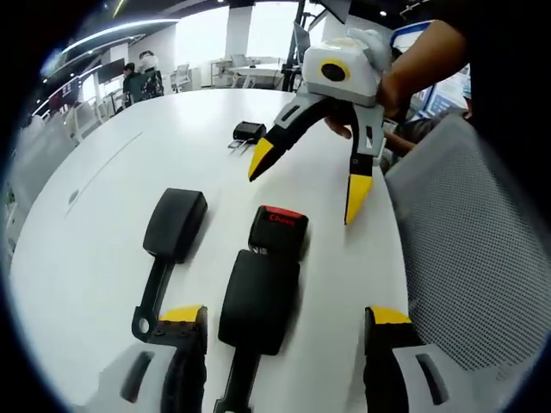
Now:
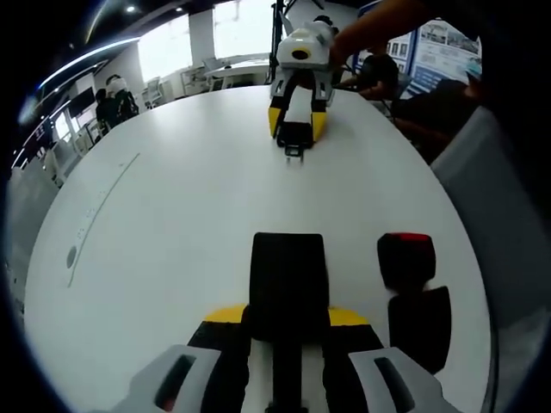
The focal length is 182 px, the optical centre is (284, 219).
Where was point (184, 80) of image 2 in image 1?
[213, 70]
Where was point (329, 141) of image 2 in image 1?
hidden
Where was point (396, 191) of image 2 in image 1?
[318, 179]
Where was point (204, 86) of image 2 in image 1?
[230, 80]
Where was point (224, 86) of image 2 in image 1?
[245, 84]
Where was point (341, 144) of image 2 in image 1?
hidden
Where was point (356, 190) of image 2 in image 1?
[275, 172]
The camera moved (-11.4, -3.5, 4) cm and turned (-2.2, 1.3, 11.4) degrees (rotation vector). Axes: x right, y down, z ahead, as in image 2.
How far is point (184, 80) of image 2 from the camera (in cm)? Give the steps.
Same point in image 1: (213, 70)
Lens distortion: too large to triangulate
Depth ≈ 261.4 cm
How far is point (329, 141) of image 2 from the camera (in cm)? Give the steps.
Same point in image 1: hidden, so can't triangulate
Depth ≈ 26.2 cm
